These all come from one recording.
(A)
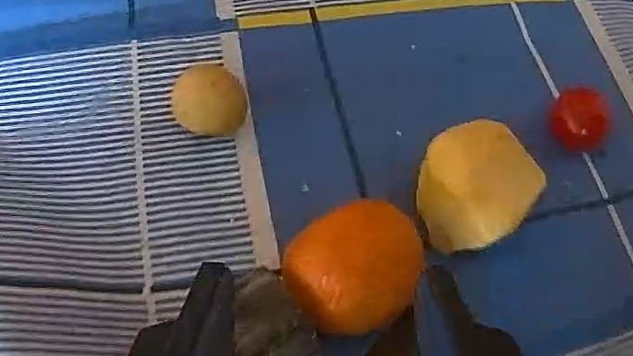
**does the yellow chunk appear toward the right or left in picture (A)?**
right

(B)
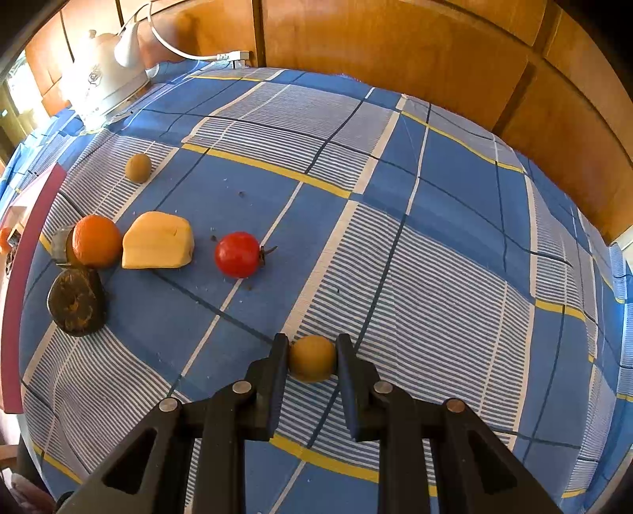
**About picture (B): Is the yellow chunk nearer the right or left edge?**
left

